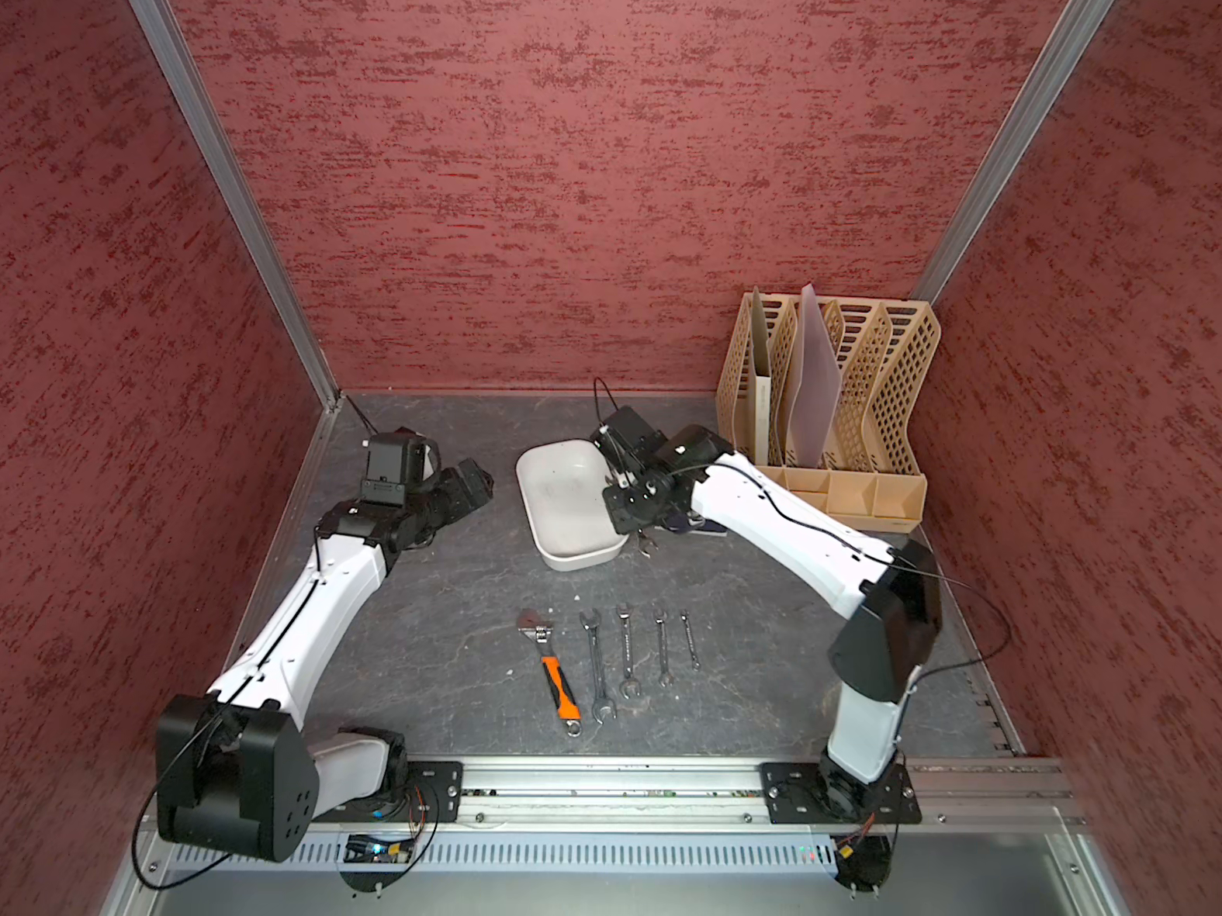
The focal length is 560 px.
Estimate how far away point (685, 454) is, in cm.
58.0
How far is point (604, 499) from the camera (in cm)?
75.3
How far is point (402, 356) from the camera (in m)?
1.19
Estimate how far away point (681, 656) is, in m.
0.88
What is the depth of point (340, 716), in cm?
81.7
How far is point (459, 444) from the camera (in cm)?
114.8
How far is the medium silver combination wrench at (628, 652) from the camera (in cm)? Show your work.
Actual size ≈ 13.6 cm
Edges: (626, 607), (631, 698)
Size in the image = √((631 − 626)² + (698 − 607)²) = 91 px
Depth = focal length × actual size / size in the image = 560 × 13.6 / 91 = 83.7 cm
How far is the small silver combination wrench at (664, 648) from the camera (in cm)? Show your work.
Actual size ≈ 10.5 cm
Edges: (662, 614), (665, 683)
Size in the image = √((665 − 662)² + (683 − 614)²) = 69 px
Depth = focal length × actual size / size in the image = 560 × 10.5 / 69 = 85.2 cm
